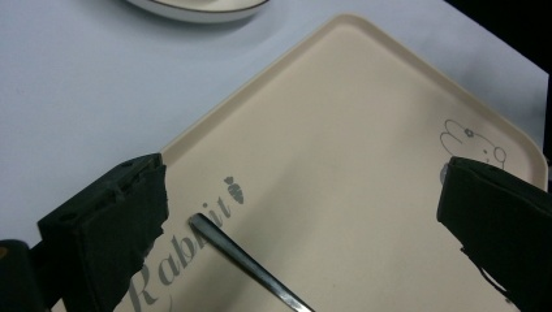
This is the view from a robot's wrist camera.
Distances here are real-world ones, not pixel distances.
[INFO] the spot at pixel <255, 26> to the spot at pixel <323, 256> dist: 8.7 inches
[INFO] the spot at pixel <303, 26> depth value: 11.8 inches
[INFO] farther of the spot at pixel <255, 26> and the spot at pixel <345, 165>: the spot at pixel <255, 26>
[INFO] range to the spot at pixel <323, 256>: 7.1 inches
